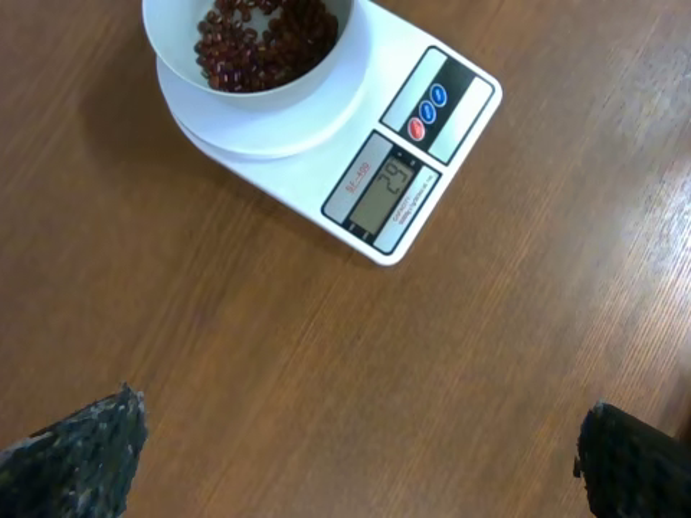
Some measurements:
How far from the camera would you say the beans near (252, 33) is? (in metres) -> 0.304
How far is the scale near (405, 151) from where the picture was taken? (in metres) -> 0.314
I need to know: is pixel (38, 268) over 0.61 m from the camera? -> No.
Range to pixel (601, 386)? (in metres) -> 0.302
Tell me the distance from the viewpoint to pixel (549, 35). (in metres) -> 0.339
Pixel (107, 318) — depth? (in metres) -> 0.333
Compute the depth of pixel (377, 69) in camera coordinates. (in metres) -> 0.319
